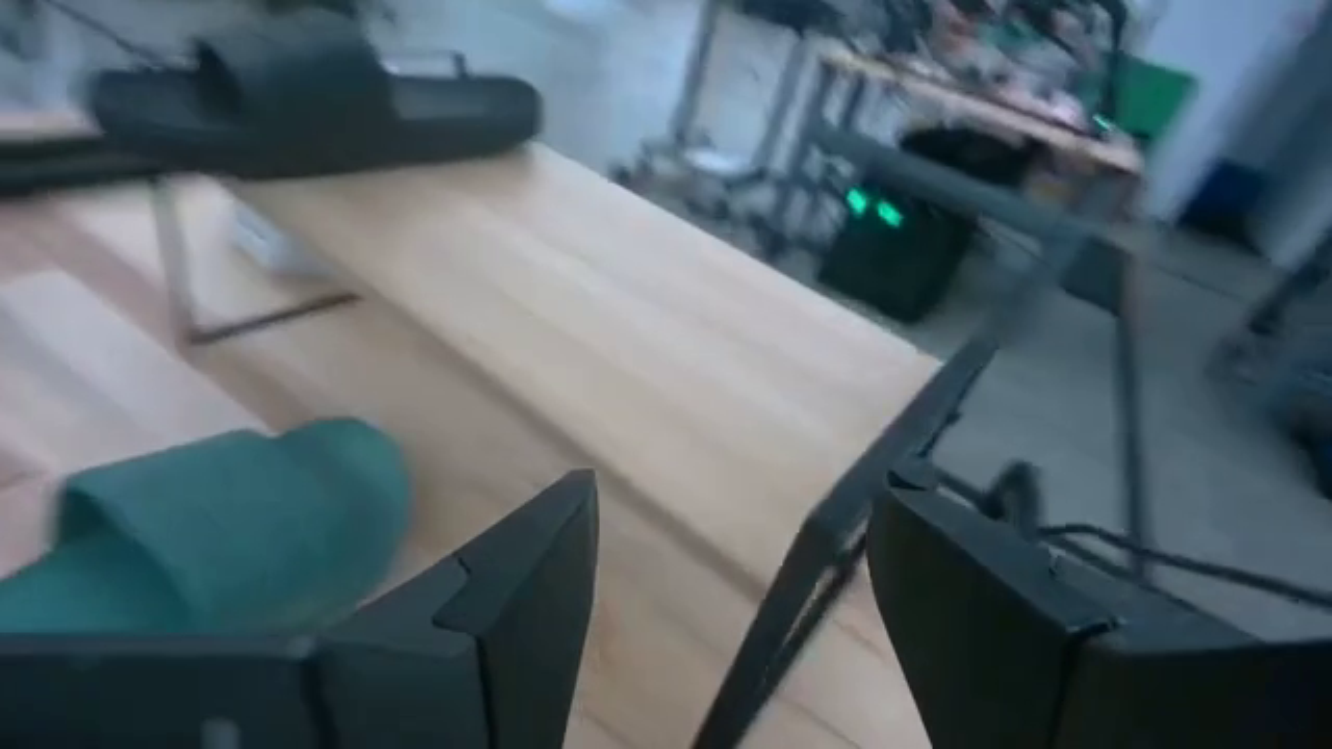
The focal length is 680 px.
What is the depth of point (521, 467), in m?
0.42
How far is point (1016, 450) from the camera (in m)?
2.17
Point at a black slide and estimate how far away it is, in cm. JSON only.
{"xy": [288, 107], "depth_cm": 31.5}
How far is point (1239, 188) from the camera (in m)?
3.63
